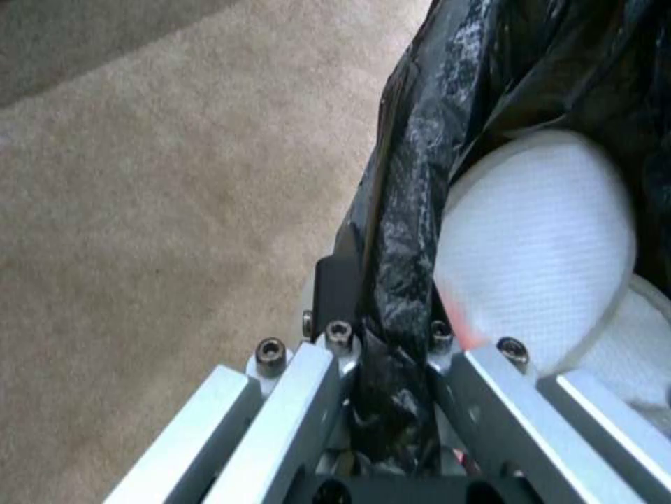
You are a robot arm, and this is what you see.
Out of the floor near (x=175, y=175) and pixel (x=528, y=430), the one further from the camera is the floor near (x=175, y=175).
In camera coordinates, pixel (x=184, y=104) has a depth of 562 mm.
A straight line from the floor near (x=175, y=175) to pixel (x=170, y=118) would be 80 mm long.
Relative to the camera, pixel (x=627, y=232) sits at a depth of 187 mm.
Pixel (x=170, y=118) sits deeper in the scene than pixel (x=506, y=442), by 472 mm.
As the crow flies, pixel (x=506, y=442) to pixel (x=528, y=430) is 8 mm.
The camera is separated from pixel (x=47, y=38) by 495 mm.
